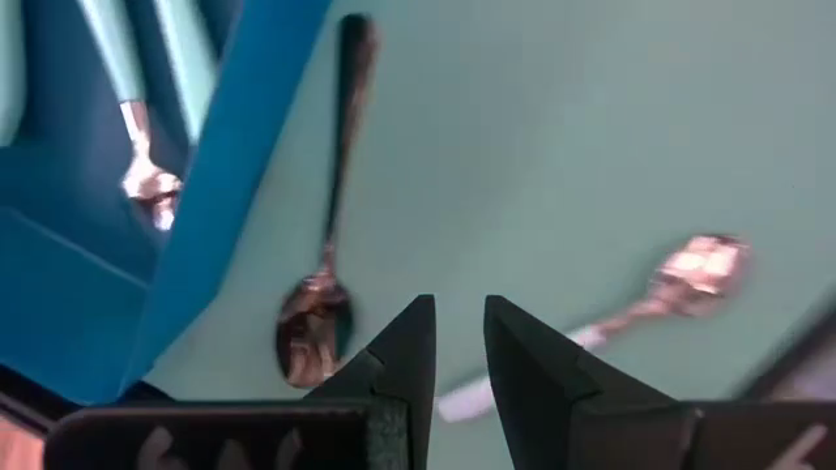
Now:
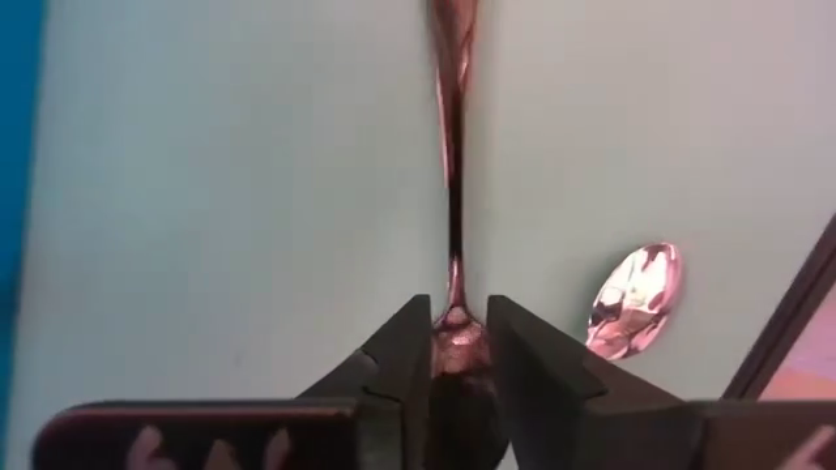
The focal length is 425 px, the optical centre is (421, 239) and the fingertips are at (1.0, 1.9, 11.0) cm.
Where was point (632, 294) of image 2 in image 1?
[693, 272]
